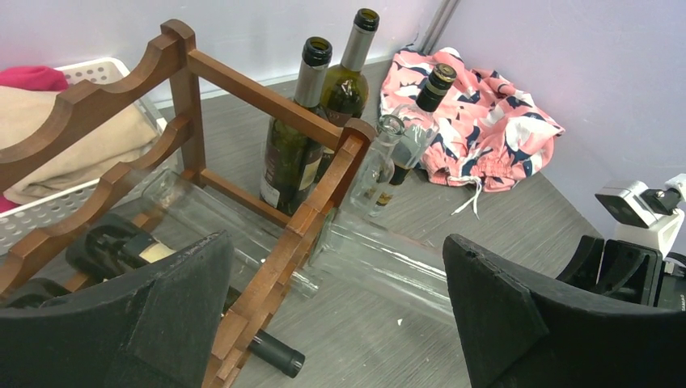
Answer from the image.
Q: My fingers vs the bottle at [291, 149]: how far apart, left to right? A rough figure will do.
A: left by 6 cm
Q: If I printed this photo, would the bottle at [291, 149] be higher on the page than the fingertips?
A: yes
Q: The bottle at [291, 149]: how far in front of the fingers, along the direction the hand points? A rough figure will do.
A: 23 cm
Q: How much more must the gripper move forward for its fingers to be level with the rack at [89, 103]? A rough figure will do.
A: 16 cm
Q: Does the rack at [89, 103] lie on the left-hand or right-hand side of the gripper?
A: left
